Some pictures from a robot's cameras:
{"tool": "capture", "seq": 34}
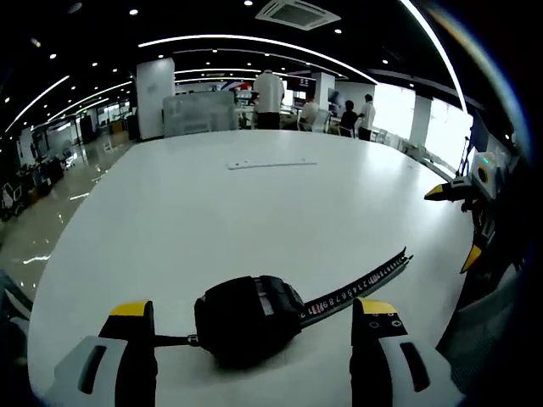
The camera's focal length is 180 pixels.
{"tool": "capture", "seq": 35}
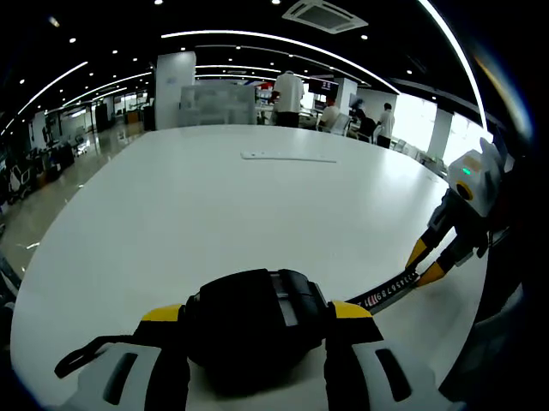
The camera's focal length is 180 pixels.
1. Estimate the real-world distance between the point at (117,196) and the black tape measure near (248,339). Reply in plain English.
Around 346 millimetres.
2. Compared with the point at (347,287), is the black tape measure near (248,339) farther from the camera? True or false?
False.
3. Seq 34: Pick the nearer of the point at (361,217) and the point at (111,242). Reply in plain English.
I'd say the point at (111,242).
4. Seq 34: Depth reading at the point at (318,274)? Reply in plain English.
Maybe 216 millimetres.
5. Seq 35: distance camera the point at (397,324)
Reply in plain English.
Roughly 125 millimetres from the viewpoint.
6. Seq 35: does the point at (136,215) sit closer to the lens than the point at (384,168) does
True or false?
True.
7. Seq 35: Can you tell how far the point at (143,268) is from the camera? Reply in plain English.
158 millimetres.
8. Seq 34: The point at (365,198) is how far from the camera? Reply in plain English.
Roughly 382 millimetres.
